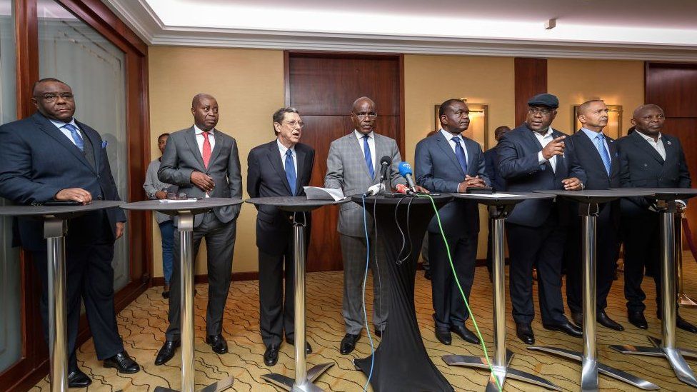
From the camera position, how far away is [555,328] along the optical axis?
3.05 meters

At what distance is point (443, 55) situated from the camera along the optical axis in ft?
17.1

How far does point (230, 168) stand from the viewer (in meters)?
2.89

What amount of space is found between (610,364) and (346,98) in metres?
3.87

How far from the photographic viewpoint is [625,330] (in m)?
3.08

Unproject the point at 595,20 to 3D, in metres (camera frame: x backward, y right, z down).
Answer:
(-5.11, 3.14, -2.23)

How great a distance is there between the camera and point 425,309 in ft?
11.8

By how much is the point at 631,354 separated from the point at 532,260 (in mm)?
821

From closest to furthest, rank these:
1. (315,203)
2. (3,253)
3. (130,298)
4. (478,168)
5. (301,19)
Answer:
(315,203)
(3,253)
(478,168)
(130,298)
(301,19)

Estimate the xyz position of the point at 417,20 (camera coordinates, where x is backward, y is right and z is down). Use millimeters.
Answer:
(-5047, 865, -2205)

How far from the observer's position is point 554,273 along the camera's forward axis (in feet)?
9.87

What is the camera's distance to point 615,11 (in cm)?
481

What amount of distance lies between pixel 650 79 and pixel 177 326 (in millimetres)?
6616

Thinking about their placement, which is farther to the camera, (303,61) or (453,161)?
(303,61)

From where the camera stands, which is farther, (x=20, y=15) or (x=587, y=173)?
(x=587, y=173)

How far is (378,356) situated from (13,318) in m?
2.13

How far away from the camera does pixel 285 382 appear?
2.28 metres

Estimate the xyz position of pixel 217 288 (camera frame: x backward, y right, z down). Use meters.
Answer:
(-2.77, -0.90, 0.63)

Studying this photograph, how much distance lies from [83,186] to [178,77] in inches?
108

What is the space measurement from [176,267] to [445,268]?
1798mm

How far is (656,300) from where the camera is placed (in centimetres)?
336

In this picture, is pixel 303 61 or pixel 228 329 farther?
pixel 303 61

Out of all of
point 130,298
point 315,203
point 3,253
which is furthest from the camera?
point 130,298
